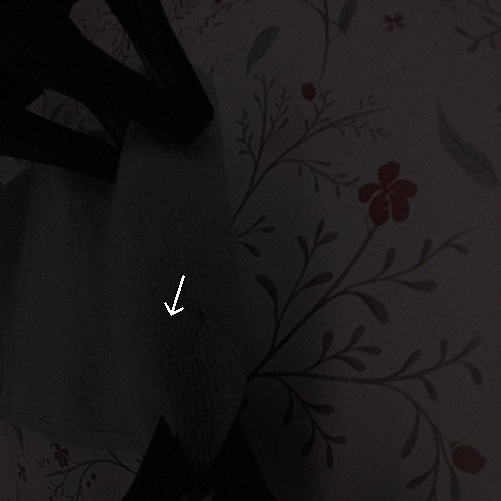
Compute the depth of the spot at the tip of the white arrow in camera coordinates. 3.2 inches
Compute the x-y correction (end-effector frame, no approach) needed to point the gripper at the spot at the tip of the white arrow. left 0.3 inches, up 1.5 inches
